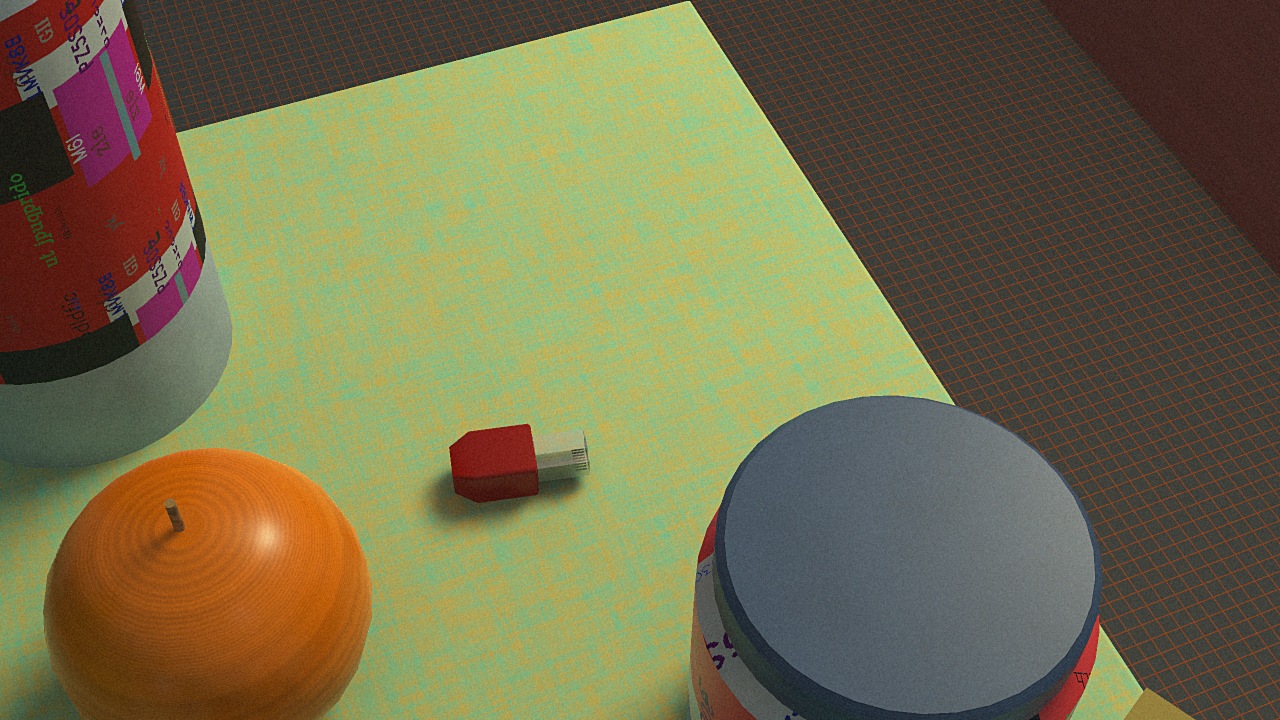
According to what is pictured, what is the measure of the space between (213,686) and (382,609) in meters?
0.080

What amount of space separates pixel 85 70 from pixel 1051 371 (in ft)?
4.548

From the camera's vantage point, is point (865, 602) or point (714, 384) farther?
point (714, 384)

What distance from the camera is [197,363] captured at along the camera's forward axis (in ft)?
1.520

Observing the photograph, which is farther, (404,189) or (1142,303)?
(1142,303)

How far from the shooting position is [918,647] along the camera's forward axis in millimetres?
318

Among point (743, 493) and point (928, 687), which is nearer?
point (928, 687)

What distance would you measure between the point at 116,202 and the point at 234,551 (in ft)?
0.329

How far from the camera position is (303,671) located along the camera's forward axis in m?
0.367

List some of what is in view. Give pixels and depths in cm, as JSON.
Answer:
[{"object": "plug", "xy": [514, 461], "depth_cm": 44.6}]

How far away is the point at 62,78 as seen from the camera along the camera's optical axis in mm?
366

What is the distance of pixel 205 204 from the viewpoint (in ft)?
1.722

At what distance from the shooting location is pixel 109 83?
1.251ft

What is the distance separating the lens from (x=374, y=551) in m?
0.443

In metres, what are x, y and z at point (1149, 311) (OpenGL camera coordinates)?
(0.542, 0.052, -1.691)

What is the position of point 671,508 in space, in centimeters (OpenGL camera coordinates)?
(0.9, -4.2, -45.2)

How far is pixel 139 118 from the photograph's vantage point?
399 millimetres

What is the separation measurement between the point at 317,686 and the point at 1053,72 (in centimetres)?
170.9
